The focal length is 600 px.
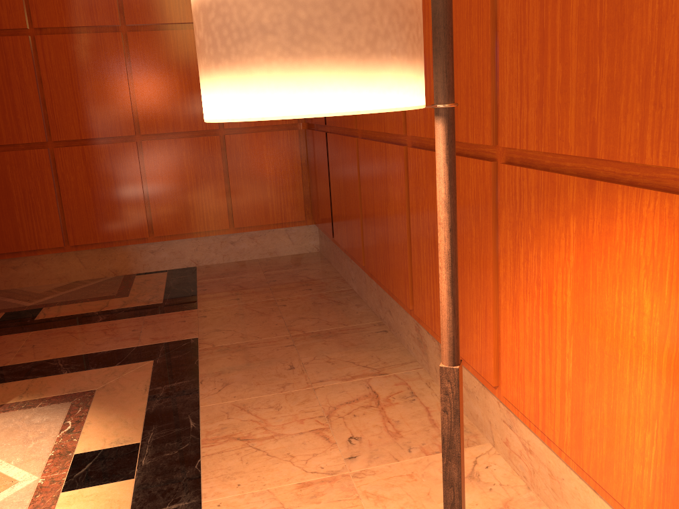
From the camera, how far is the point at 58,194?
4495 mm

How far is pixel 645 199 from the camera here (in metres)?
1.20

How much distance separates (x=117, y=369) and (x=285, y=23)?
2.75 meters

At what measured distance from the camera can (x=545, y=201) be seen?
156 centimetres

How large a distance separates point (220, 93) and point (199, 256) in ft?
14.1

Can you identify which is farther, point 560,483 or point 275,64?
point 560,483

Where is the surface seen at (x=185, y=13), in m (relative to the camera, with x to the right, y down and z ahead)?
(-1.15, -1.80, 4.38)

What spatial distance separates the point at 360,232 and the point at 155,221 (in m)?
2.00

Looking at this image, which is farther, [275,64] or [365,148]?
[365,148]

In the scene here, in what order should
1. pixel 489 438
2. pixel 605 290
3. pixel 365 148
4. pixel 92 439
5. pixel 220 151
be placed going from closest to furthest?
1. pixel 605 290
2. pixel 489 438
3. pixel 92 439
4. pixel 365 148
5. pixel 220 151

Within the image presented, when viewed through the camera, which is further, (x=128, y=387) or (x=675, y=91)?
(x=128, y=387)

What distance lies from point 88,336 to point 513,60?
2.89 metres

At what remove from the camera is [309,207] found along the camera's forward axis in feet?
16.3

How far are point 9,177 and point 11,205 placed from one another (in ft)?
0.69

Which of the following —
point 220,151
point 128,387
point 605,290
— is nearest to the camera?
point 605,290

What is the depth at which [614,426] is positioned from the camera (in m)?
1.40

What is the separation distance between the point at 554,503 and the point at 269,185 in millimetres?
3502

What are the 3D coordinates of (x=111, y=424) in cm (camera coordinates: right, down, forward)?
(-95, 71, 251)

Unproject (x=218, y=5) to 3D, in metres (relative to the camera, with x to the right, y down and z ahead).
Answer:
(-0.14, -0.28, 0.67)

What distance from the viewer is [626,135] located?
48.4 inches

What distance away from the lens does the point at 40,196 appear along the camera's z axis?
4.44 metres

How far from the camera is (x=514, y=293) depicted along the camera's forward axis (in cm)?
178

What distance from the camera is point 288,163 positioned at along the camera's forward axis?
15.8ft
